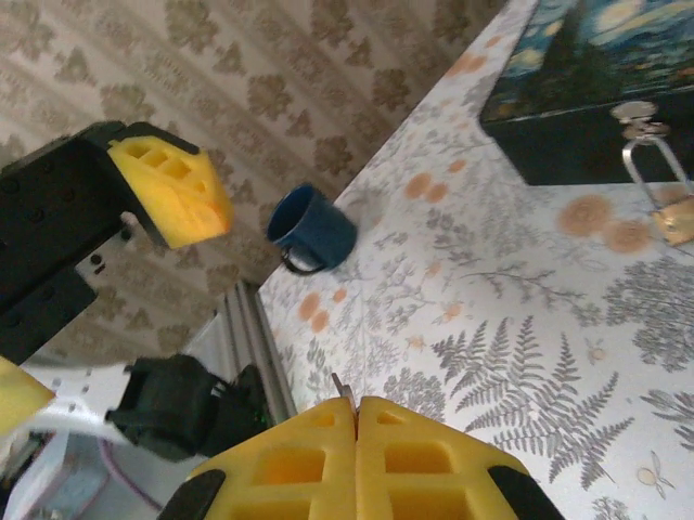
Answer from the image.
**distance from the brass padlock at (673,217) to the blue mug at (311,232)? (Unit: centimetres) Round it.**
About 34 cm apart.

**Width across the blue mug, please. (Unit: centimetres) Round it.**
12 cm

